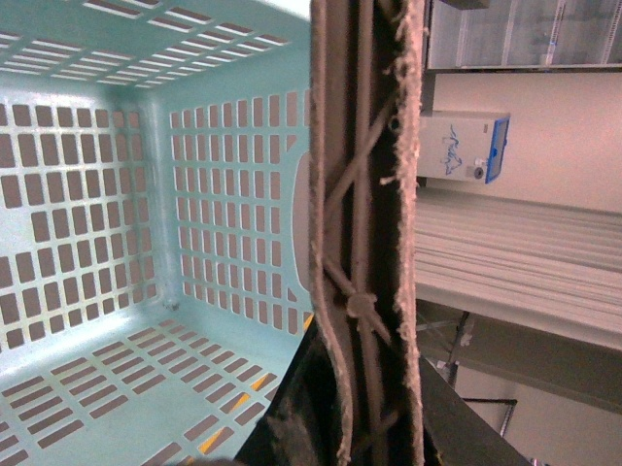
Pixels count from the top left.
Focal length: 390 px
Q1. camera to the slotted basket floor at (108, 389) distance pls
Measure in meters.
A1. 0.280

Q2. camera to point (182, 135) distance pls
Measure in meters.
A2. 0.326

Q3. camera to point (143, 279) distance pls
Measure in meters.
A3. 0.355

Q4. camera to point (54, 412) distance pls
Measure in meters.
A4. 0.258

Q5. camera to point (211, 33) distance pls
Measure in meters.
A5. 0.208

